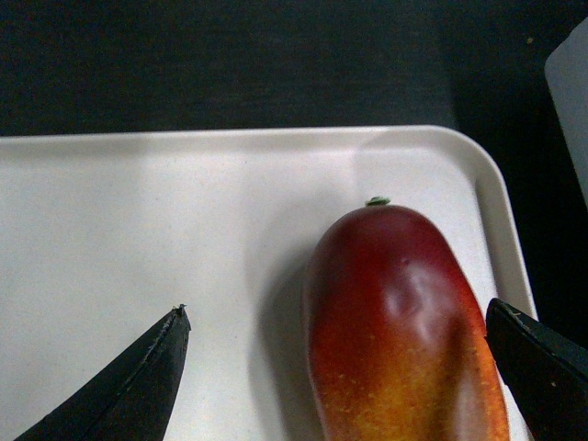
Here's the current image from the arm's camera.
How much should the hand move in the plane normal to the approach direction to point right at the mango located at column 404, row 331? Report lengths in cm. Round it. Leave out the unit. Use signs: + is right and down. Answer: (+2, +1)
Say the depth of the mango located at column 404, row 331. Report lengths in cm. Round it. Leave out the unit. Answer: 10
